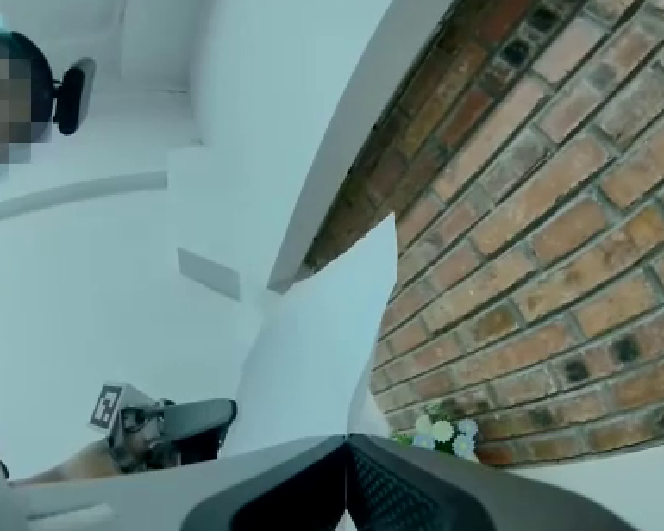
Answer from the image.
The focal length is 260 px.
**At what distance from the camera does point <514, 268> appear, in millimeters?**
Roughly 336 millimeters from the viewpoint.

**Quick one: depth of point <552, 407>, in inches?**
The depth is 11.1 inches.

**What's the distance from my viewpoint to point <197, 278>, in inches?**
Around 33.0 inches.

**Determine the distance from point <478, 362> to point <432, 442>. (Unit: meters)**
My estimate is 0.160 meters.

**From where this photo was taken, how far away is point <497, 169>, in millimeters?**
Maybe 341 millimeters.

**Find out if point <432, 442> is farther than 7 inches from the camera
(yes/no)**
yes

